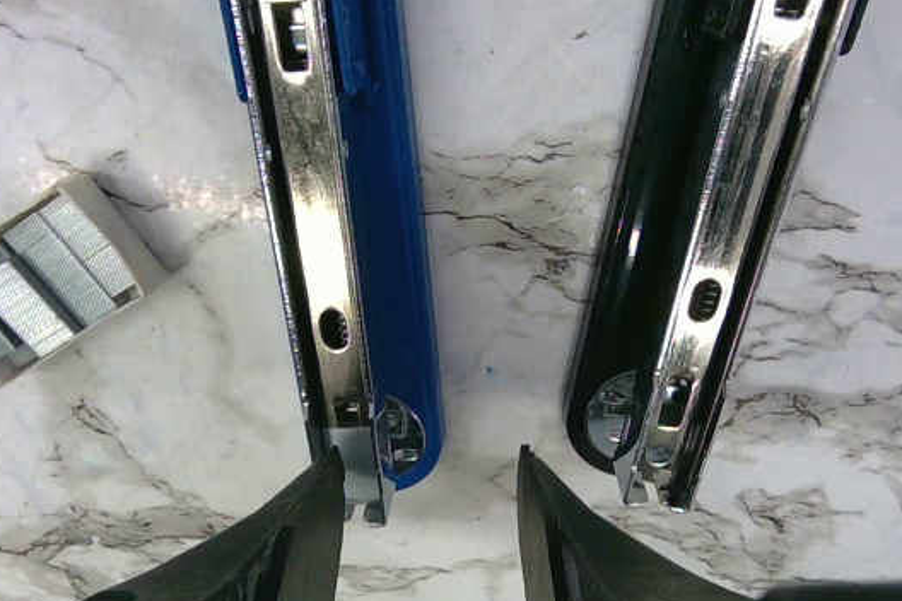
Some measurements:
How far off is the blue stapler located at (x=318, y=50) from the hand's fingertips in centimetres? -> 8.6 cm
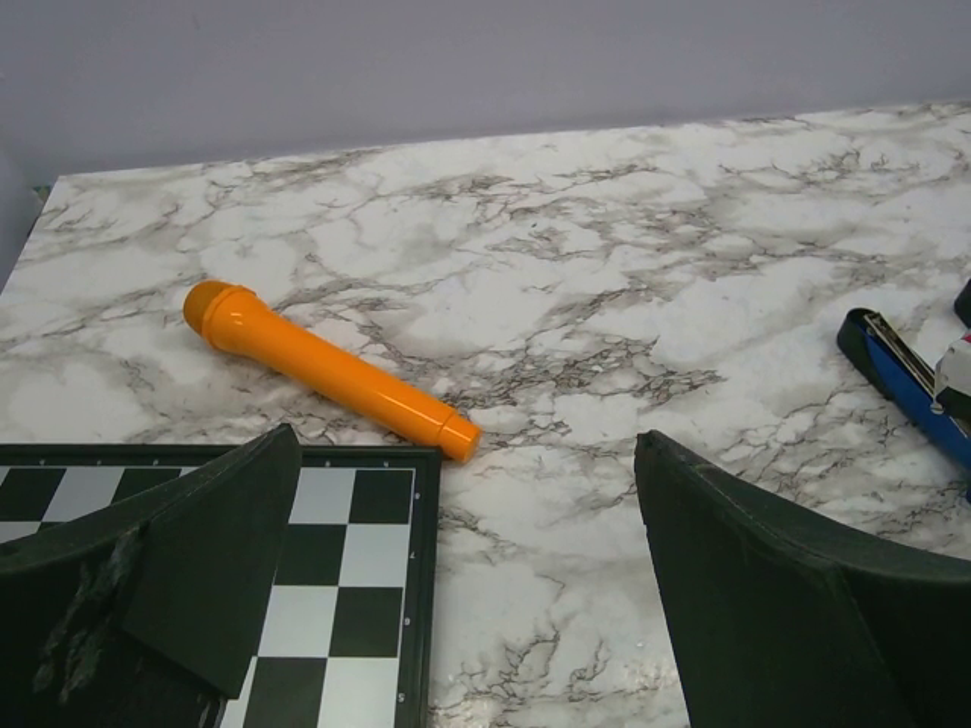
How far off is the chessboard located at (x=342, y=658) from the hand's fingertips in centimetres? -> 20.5 cm
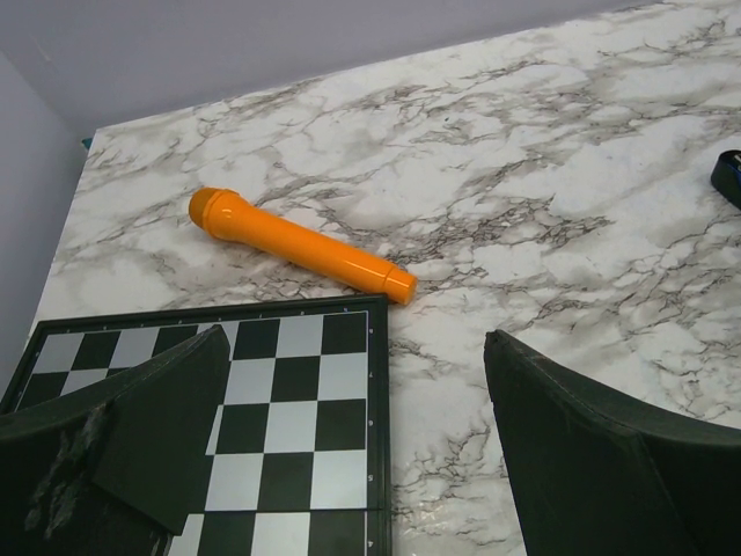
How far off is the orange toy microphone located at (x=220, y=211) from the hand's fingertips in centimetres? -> 31.1 cm
